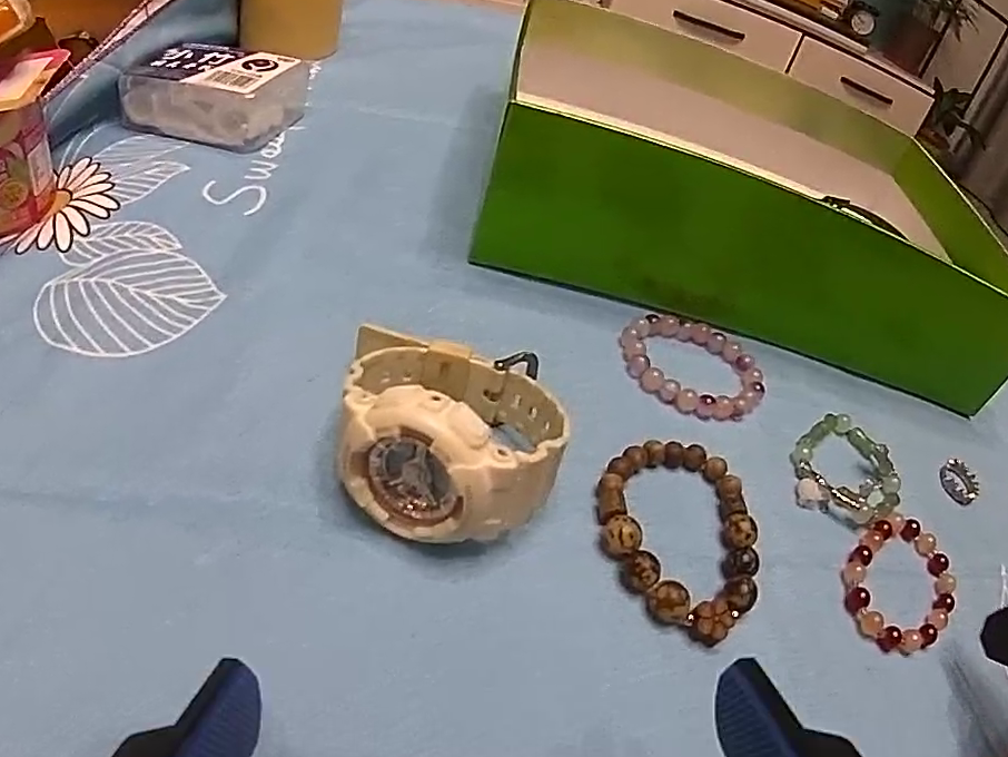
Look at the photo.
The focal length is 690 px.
**Am I right that the cream watch is wider than 4 centimetres?**
yes

**Give me the range from the camera to the green box.**
approx. 22.2 centimetres

**Range to the cream watch?**
approx. 16.5 centimetres

